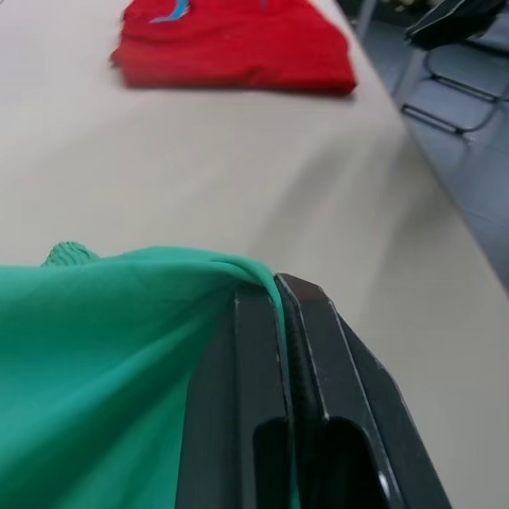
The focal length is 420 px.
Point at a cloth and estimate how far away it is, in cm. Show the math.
Pixel: (278, 45)
Endpoints: (121, 39), (347, 48)
Size in pixels = √((347 - 121)² + (48 - 39)²) = 226 px
Actual size ≈ 21.5 cm
Distance = focal length × actual size / size in pixels = 420 × 21.5 / 226 = 40.0 cm
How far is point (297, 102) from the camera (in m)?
0.368
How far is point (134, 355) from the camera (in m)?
0.098
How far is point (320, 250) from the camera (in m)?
0.248
